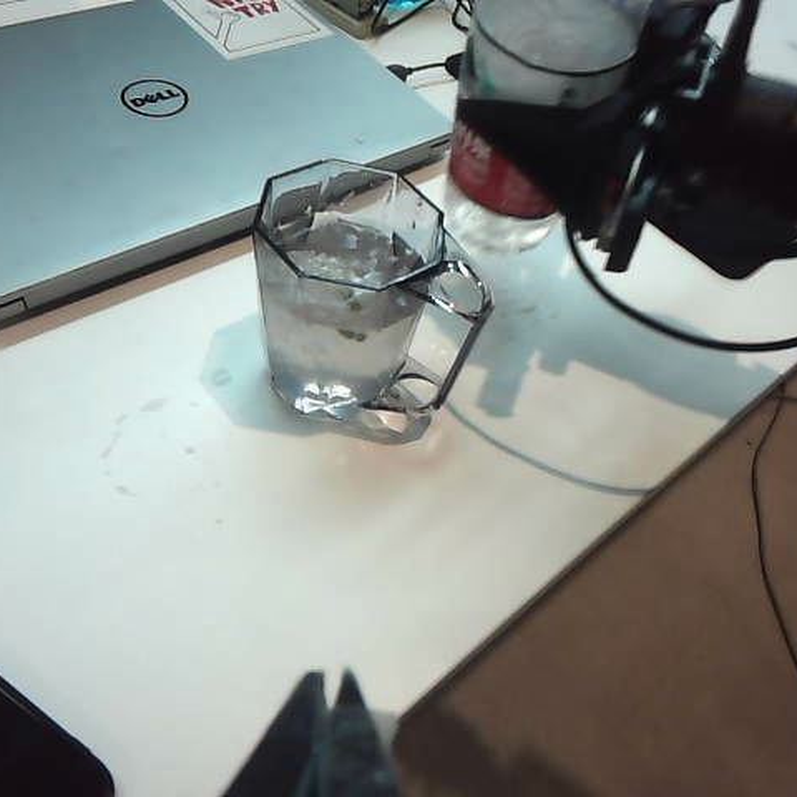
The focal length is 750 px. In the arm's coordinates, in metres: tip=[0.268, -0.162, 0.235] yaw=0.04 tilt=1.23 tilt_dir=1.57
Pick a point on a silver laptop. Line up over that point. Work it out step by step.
Silver laptop: at (73, 140)
Spot straight below the gripper: below the image
Offset right in the image ≈ -0.167 m
Offset up in the image ≈ 0.362 m
Image right, in the arm's axes = (cos(yaw), sin(yaw)) = (cos(0.04), sin(0.04)) = (0.999, 0.040)
Image up, in the arm's axes = (-sin(yaw), cos(yaw)) = (-0.040, 0.999)
Move = offset right * image right + offset up * image up = -0.167 * (0.999, 0.040) + 0.362 * (-0.040, 0.999) = (-0.181, 0.355) m
New position = tip + move = (0.268, -0.162) + (-0.181, 0.355) = (0.087, 0.193) m
Length of the move = sqrt((-0.181)^2 + 0.355^2) = 0.398 m
Lined up before moving (within 0.02 m)? 0.398 >= 0.02, so no
